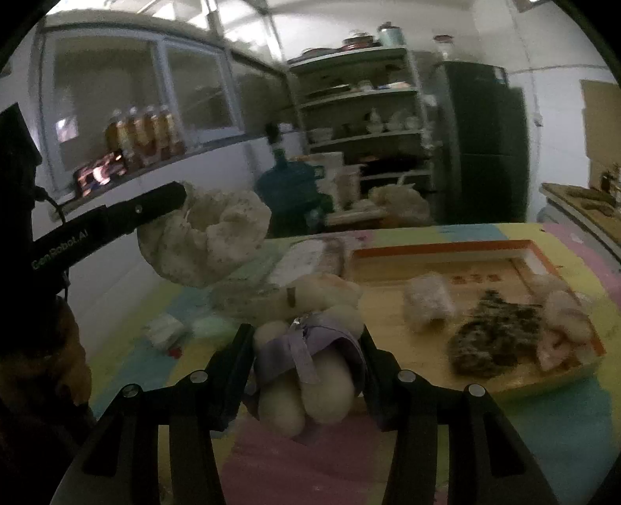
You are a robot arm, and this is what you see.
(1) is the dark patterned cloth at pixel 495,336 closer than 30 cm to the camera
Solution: Yes
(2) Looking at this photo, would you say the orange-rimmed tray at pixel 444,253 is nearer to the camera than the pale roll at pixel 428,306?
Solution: No
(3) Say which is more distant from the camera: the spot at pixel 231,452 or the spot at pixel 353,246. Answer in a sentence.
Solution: The more distant is the spot at pixel 353,246.
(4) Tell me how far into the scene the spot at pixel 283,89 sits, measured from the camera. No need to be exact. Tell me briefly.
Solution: Approximately 184 cm.
